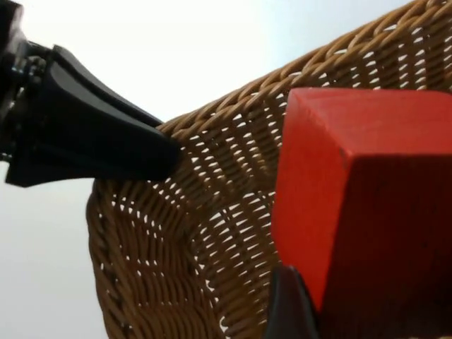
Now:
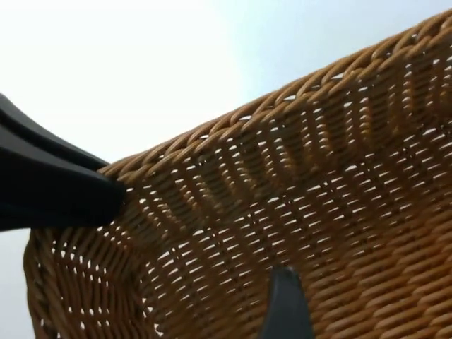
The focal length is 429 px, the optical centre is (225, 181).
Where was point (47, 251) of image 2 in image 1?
[108, 203]
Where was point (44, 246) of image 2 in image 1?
[106, 197]
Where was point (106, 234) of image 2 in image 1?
[161, 192]
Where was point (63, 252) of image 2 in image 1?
[122, 206]
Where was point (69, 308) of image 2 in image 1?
[127, 257]
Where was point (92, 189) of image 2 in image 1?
[154, 148]
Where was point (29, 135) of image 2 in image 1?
[99, 94]
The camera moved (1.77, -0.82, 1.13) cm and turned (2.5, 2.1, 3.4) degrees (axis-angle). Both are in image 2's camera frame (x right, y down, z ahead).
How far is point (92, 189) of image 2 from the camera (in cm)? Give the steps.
Same point in image 1: (154, 148)
Lens distortion: small
Without the rotation = (154, 148) rotated by (-2.5, -2.1, -3.4) degrees = (137, 171)
Shift in x = 137 - 92 = 45 px
Pixels from centre = 137 - 225 = -88 px
Depth = (focal length · move right - pixels from centre · move ahead) / shift = (429 · 1.77 - (-88) · 1.13) / 45 = (759.33 - (-99.44)) / 45 = 858.77 / 45 = 19.1 cm
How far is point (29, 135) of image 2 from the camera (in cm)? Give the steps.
Same point in image 1: (99, 94)
Lens distortion: small
Without the rotation = (99, 94) rotated by (-2.5, -2.1, -3.4) degrees = (78, 121)
Shift in x = 78 - 29 = 49 px
Pixels from centre = 78 - 225 = -147 px
Depth = (focal length · move right - pixels from centre · move ahead) / shift = (429 · 1.77 - (-147) · 1.13) / 49 = (759.33 - (-166.11)) / 49 = 925.44 / 49 = 18.9 cm
